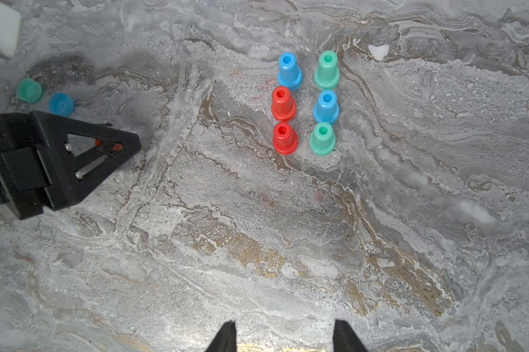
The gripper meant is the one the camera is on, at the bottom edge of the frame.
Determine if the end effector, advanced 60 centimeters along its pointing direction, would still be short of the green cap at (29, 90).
No.

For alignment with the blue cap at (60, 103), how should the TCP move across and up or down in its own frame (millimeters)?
268 millimeters left, 52 millimeters up.

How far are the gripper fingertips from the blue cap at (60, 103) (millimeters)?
362 millimeters.

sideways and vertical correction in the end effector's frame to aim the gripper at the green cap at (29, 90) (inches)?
12.3 inches left, 2.5 inches up.

